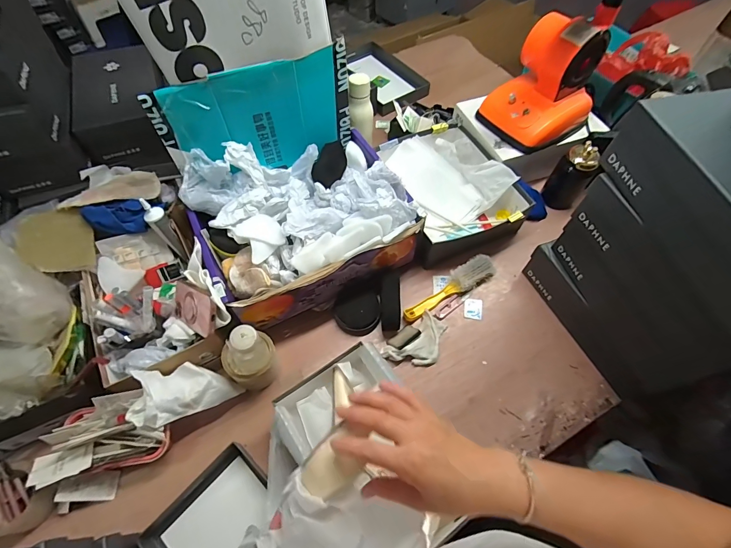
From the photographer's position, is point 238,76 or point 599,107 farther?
point 599,107

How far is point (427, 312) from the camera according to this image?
732 mm

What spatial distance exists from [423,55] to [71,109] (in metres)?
1.009

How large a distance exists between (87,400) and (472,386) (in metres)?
0.651

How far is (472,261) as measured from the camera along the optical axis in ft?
2.559

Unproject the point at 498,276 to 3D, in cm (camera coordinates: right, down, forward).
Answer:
(28.6, 0.5, 78.7)

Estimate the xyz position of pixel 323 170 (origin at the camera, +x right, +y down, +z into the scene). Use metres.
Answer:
(-0.089, -0.217, 0.758)

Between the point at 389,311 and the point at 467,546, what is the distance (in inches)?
14.88

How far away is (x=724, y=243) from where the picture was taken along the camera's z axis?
40.8 cm

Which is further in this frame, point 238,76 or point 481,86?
point 481,86

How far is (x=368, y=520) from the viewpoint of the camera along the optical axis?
1.208 feet

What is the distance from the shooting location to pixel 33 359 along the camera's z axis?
1.829ft

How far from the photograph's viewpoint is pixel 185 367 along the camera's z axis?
0.613 metres

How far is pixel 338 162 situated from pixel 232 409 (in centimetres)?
54.0

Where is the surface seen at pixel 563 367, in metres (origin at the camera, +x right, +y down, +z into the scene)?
(0.374, 0.177, 0.693)

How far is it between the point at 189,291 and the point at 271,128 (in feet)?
1.123

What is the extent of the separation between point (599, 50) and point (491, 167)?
29.3 centimetres

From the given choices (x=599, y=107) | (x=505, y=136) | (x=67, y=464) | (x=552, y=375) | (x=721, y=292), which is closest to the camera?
(x=721, y=292)

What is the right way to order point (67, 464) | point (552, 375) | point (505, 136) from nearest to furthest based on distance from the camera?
point (67, 464)
point (552, 375)
point (505, 136)

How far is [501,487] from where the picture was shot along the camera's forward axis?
30.0 cm

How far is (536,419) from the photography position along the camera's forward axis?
645 millimetres

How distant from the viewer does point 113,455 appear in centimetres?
55.6

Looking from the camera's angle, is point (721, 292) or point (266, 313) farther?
point (266, 313)
